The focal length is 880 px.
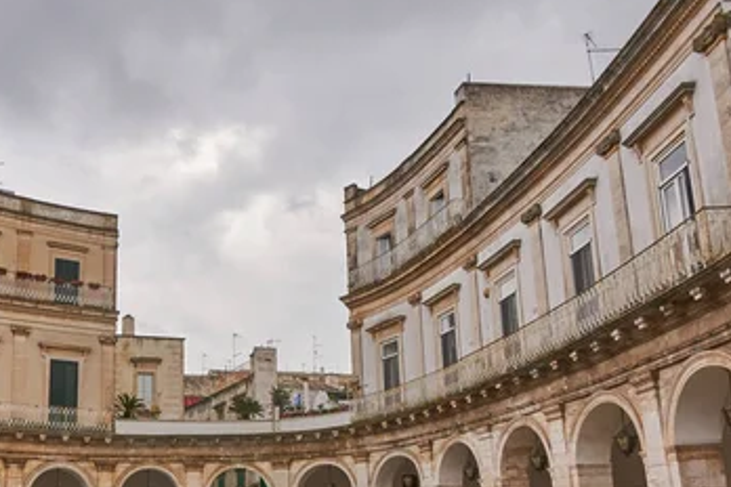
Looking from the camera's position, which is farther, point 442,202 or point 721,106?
point 442,202

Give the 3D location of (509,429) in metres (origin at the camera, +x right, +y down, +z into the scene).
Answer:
(3.07, 3.97, 18.73)

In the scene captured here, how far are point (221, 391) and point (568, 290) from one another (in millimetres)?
30815

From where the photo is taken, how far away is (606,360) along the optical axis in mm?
15054

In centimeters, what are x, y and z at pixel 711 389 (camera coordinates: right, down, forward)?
(504, 214, 1291)

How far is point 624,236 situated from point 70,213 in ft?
69.8

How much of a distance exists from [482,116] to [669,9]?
9.67 meters

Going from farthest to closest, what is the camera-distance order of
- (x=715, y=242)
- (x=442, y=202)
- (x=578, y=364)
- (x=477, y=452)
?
(x=442, y=202)
(x=477, y=452)
(x=578, y=364)
(x=715, y=242)

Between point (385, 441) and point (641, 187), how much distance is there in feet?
40.6

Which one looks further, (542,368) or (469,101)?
(469,101)

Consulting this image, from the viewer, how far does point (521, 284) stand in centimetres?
1939

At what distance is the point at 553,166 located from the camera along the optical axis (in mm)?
18382

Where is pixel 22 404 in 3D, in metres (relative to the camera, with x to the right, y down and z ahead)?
(-10.92, 5.11, 27.68)

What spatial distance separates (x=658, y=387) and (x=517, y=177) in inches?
283

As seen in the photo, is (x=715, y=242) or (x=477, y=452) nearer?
(x=715, y=242)

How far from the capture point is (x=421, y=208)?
25868 mm

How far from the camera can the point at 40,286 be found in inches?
1152

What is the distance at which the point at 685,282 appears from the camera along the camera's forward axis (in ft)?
39.6

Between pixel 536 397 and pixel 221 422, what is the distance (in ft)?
48.1

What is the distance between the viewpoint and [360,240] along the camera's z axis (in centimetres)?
2879

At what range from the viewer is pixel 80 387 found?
29.1 meters

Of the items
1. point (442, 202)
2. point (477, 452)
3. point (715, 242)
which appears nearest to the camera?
point (715, 242)

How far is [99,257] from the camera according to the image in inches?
1219
